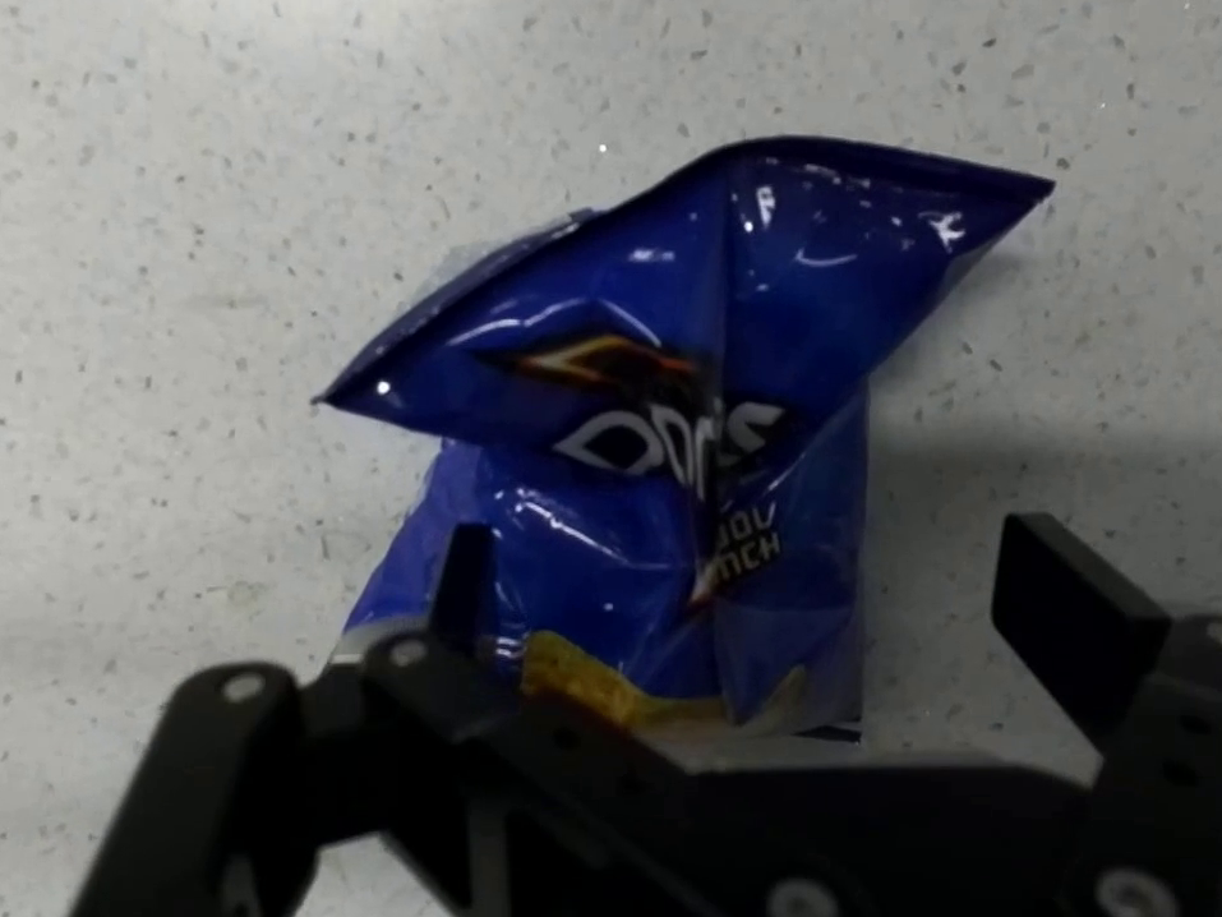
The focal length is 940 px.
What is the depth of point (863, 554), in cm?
23.1
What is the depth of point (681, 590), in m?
0.163
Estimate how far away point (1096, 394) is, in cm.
22.1
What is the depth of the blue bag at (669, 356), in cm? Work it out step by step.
True size ≈ 9.4 cm
Edges: (594, 689), (716, 150)
Size in the image = √((716 - 594)² + (689 - 150)²) = 553 px
Distance = focal length × true size / size in the image = 940 × 9.4 / 553 = 16.0 cm
